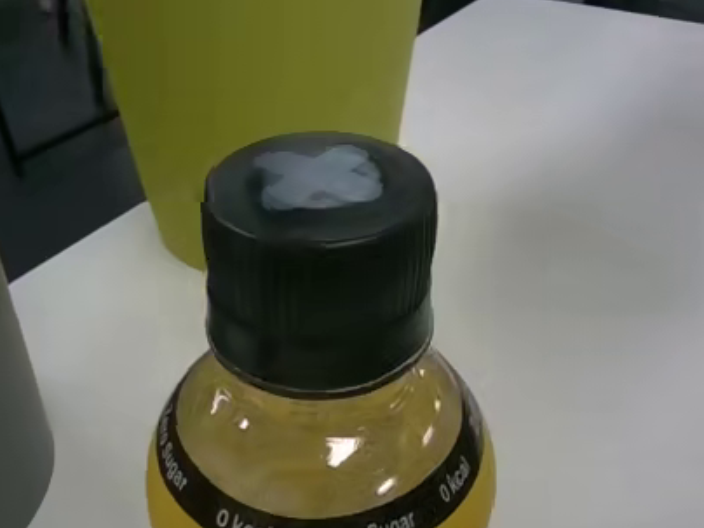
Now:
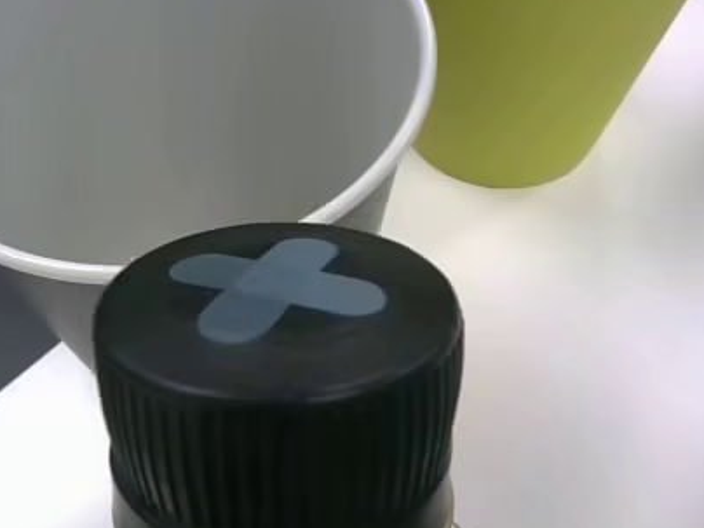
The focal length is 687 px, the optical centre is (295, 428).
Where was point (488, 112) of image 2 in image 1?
hidden
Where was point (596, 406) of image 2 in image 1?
hidden
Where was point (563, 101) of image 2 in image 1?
hidden
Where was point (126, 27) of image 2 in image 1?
out of view
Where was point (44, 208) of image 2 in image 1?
out of view
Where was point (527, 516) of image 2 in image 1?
out of view
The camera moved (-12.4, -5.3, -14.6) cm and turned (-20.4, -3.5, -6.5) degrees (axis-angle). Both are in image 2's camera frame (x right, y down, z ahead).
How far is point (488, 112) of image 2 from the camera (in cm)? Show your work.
In image 1: hidden, so can't triangulate
Depth by eye ≈ 44.8 cm
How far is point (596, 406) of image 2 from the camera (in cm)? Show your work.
In image 1: hidden, so can't triangulate
Depth by eye ≈ 43.9 cm
